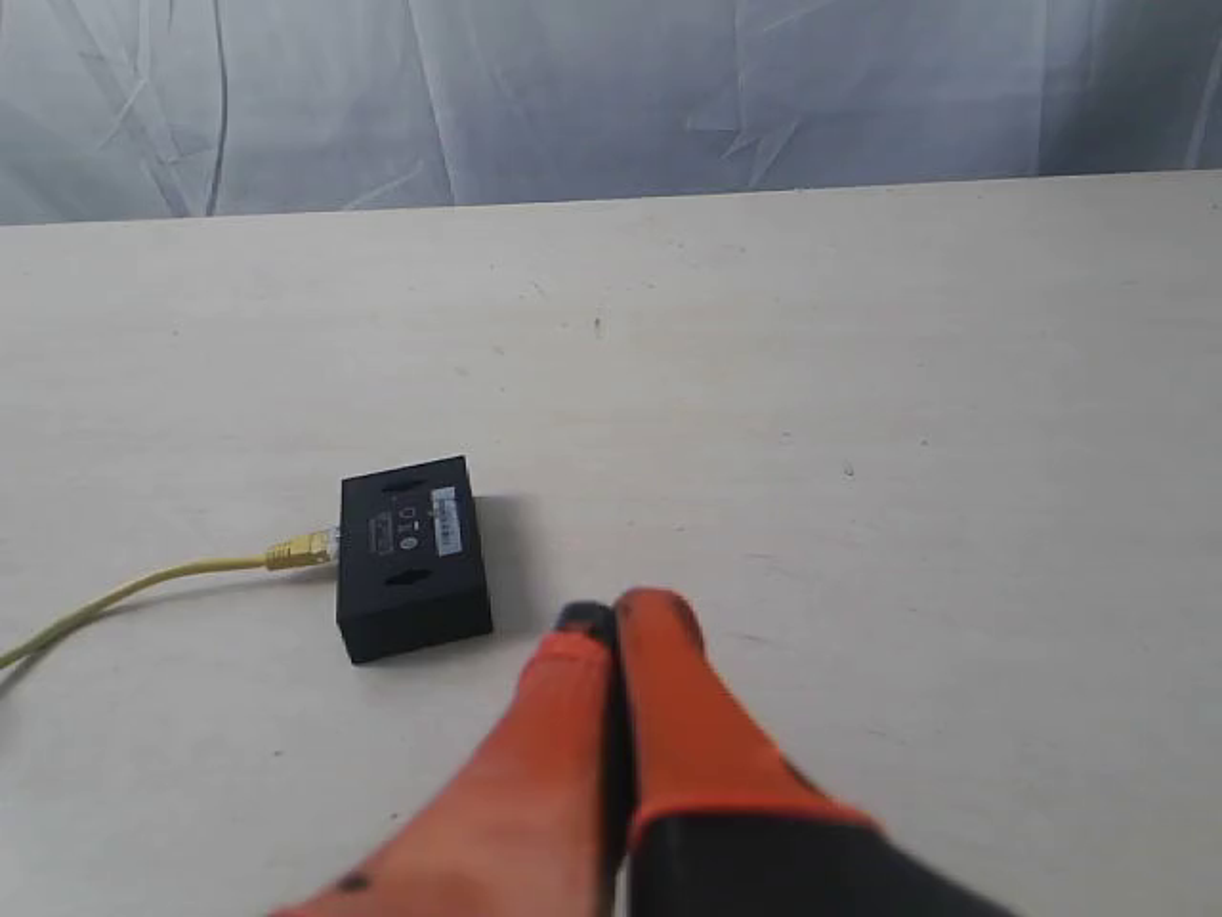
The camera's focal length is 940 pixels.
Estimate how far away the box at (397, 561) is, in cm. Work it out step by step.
Real size ≈ 5.5 cm
Edges: (336, 574), (482, 545)
Apparent size = √((482 − 336)² + (574 − 545)²) = 149 px
Distance = focal length × real size ÷ apparent size = 940 × 5.5 ÷ 149 = 34.7 cm
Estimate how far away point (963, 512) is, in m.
0.387
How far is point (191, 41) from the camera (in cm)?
78.1
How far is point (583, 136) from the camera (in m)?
0.783
